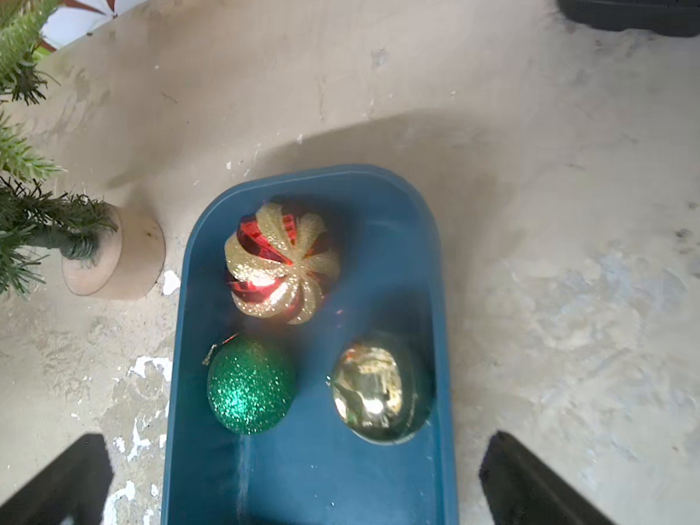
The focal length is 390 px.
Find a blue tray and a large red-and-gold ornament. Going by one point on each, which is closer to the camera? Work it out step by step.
Blue tray: at (297, 503), depth ≈ 26.2 cm
Large red-and-gold ornament: at (281, 259), depth ≈ 22.8 cm
Depths: 22.8 < 26.2
Answer: large red-and-gold ornament
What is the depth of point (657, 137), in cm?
22.1
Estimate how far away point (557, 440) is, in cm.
21.1
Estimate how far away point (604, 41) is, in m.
0.24
